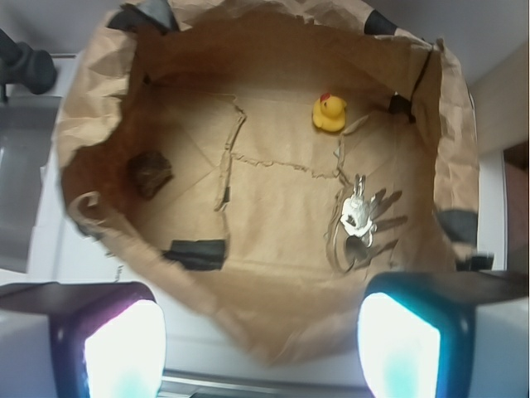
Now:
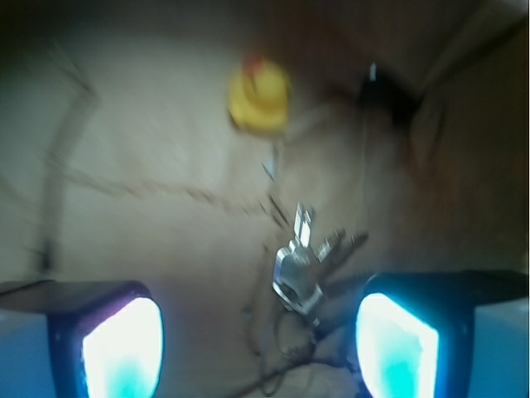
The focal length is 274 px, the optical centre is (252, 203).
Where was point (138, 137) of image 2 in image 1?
[266, 137]
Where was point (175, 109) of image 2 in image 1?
[285, 123]
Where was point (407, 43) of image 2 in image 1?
[400, 78]
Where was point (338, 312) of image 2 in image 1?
[385, 240]
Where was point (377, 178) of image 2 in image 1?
[405, 156]
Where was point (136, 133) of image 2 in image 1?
[265, 135]
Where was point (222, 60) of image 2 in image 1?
[308, 96]
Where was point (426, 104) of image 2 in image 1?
[419, 106]
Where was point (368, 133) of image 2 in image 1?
[397, 129]
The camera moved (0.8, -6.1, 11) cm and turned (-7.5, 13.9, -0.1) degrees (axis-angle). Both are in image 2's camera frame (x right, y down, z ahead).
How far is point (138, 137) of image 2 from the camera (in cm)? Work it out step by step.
Same point in image 1: (266, 137)
Lens distortion: small
Without the rotation = (266, 137) rotated by (7.5, -13.9, 0.1) degrees = (198, 96)
Parallax in x = 198 - 138 = 60 px
Pixels from centre = 198 - 252 = -54 px
Depth = (focal length * move right - pixels from centre * move ahead) / parallax = (274 * 0.8 - (-54) * 11) / 60 = (219.2 - (-594)) / 60 = 813.2 / 60 = 13.6 cm
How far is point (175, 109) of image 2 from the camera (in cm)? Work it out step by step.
Same point in image 1: (285, 123)
Lens distortion: small
Without the rotation = (285, 123) rotated by (7.5, -13.9, 0.1) degrees = (218, 82)
Parallax in x = 218 - 175 = 43 px
Pixels from centre = 218 - 252 = -34 px
Depth = (focal length * move right - pixels from centre * move ahead) / parallax = (274 * 0.8 - (-34) * 11) / 43 = (219.2 - (-374)) / 43 = 593.2 / 43 = 13.8 cm
